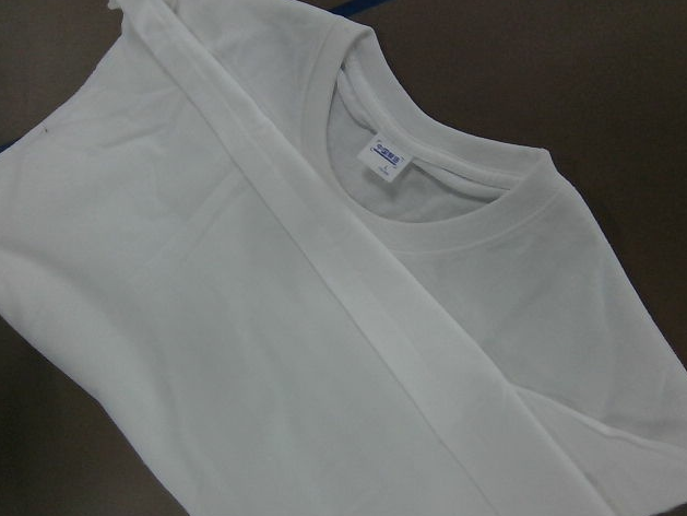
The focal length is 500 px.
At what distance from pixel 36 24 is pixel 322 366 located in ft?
1.342

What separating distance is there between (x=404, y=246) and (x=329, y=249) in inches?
1.89

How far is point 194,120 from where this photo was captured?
14.45 inches

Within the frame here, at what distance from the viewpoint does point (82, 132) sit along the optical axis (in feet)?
1.335

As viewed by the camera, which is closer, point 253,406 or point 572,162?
point 572,162

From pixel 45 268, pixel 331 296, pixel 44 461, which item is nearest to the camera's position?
pixel 331 296

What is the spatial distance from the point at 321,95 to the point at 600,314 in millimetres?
221

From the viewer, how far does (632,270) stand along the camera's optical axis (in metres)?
0.292

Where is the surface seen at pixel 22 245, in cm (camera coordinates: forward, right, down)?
(39.7, -25.2, -1.0)

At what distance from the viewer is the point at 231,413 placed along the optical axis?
34.0 centimetres

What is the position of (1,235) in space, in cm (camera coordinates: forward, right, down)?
(40.4, -27.4, -1.8)

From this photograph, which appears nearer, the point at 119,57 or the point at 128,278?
the point at 128,278

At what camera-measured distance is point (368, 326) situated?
0.310 meters

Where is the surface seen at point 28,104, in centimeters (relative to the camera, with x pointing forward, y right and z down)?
(46.0, -28.7, -14.0)

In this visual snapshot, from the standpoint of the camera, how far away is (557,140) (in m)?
0.306

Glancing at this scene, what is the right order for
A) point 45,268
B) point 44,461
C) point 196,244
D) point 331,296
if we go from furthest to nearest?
point 44,461, point 45,268, point 196,244, point 331,296

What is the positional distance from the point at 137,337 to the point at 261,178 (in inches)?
5.77

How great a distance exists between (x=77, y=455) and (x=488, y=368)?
1.235ft

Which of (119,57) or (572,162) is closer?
(572,162)

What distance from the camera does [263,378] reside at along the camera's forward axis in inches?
13.15

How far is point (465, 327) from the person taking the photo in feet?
0.979

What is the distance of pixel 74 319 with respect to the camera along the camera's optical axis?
0.378m

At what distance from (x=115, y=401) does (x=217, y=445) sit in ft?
0.284
